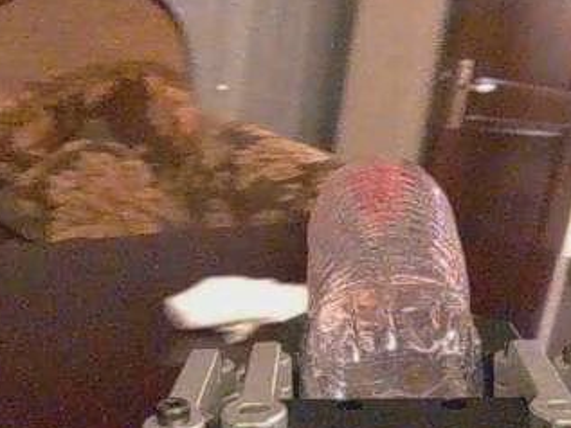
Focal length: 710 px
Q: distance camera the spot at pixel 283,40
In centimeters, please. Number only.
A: 316.4
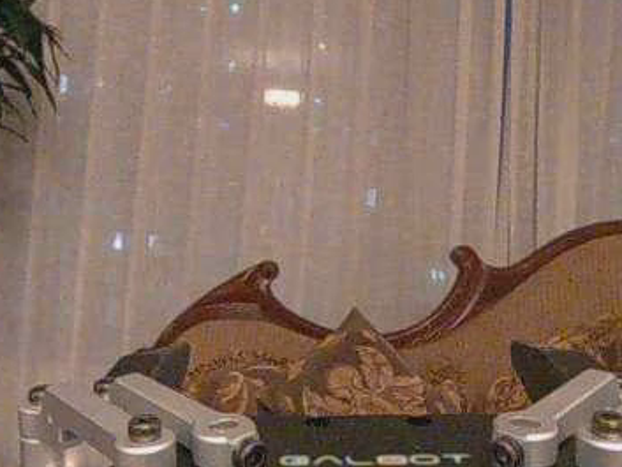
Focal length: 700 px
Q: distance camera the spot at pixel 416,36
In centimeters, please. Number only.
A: 258.5
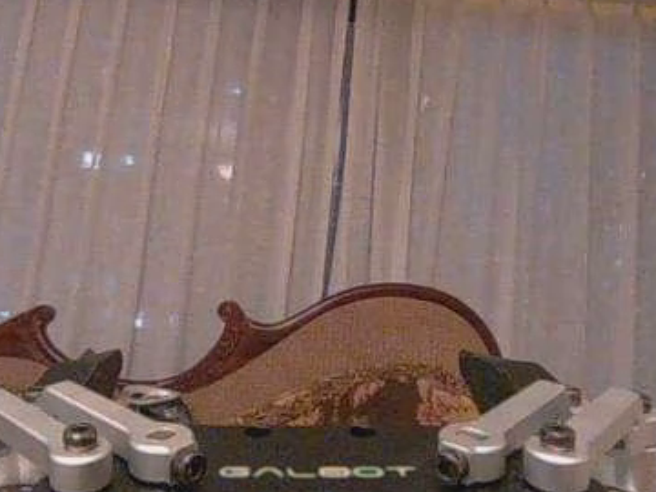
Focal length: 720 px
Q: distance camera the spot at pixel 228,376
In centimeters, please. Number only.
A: 211.7
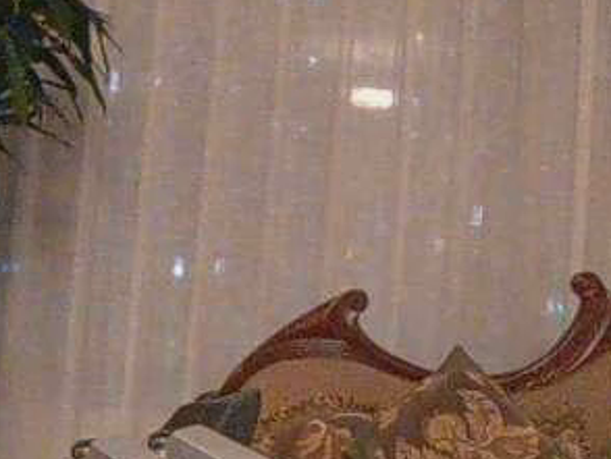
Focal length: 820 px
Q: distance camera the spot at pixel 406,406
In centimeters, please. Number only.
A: 164.8
